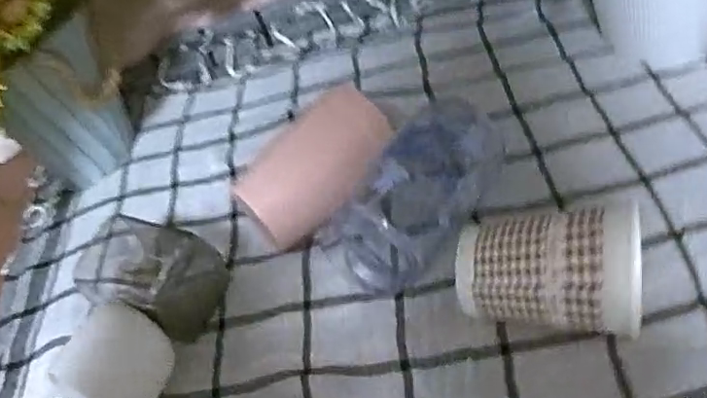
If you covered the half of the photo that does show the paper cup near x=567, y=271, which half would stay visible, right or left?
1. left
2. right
1
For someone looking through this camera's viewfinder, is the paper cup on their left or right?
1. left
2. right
2
